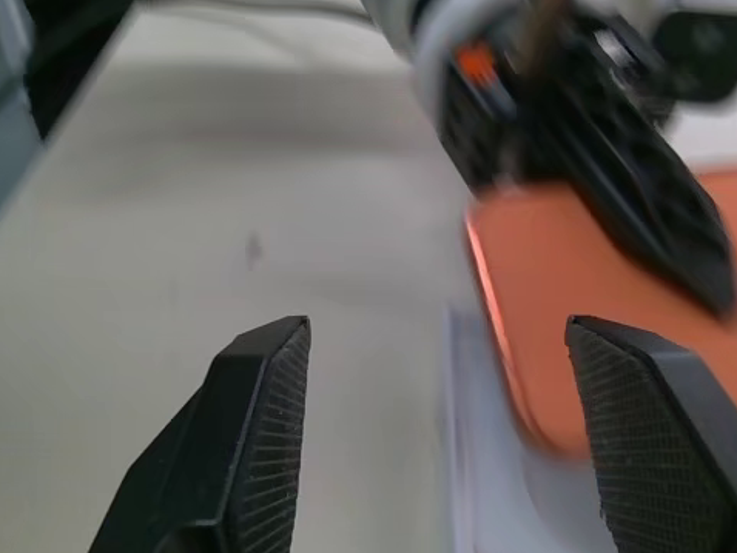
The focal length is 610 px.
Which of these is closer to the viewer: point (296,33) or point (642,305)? Between point (296,33) and point (642,305), the one that comes first in depth is point (642,305).
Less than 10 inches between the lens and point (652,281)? yes
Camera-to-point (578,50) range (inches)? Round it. Point (578,50) sits 7 inches from the camera.
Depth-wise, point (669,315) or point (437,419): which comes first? Of point (437,419) and point (669,315), the one nearer the lens is point (669,315).
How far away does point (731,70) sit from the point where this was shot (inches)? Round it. Relative to the camera, point (731,70) sits at a depth of 7 inches.
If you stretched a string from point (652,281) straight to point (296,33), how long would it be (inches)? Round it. The segment joining point (652,281) and point (296,33) has a length of 9 inches.
